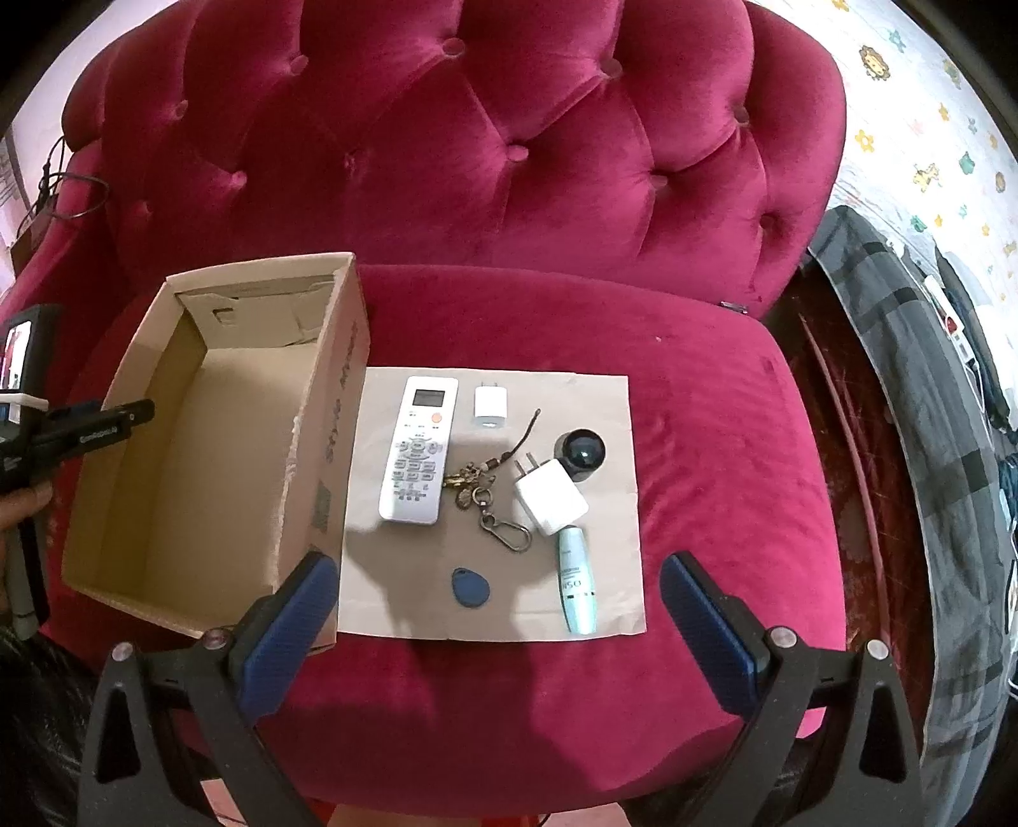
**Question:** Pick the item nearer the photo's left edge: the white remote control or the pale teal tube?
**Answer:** the white remote control

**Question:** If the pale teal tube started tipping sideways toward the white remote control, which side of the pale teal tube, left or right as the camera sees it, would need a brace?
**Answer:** left

